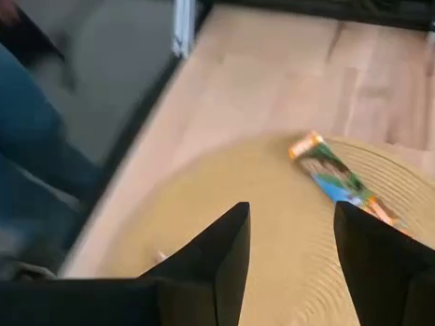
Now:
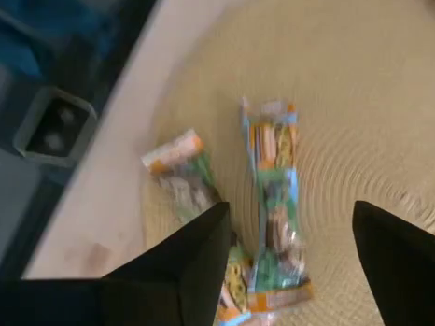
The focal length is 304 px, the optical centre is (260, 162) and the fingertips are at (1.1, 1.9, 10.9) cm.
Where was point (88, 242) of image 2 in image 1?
out of view
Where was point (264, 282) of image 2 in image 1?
out of view
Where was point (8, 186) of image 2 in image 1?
out of view
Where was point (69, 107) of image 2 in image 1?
[28, 274]
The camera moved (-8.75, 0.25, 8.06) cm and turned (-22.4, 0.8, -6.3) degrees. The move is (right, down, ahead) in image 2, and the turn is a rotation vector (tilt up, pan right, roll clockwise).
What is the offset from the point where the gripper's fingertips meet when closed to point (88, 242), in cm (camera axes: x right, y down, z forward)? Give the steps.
Same point in image 1: out of view, so can't triangulate
Depth by eye ≈ 21.4 cm
Right of the camera ≈ -12.3 cm
Down from the camera ≈ 5.7 cm
Offset = (right, down, depth) − fingertips = (-12.3, 5.7, 21.4) − (1.1, 1.9, 10.9) = (-13.4, 3.8, 10.5) cm
Between the fingers? no
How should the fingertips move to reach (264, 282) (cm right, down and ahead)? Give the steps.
Same point in image 1: out of view, so can't triangulate
Depth by eye ≈ 18.5 cm
Right of the camera = (x − centre x) × depth ÷ focal length = (264 − 260) × 18.5 ÷ 304 = 0.2 cm
Down from the camera = (y − centre y) × depth ÷ focal length = (282 − 162) × 18.5 ÷ 304 = 7.3 cm
Offset = (right, down, depth) − fingertips = (0.2, 7.3, 18.5) − (1.1, 1.9, 10.9) = (-0.9, 5.4, 7.6) cm
Between the fingers? no
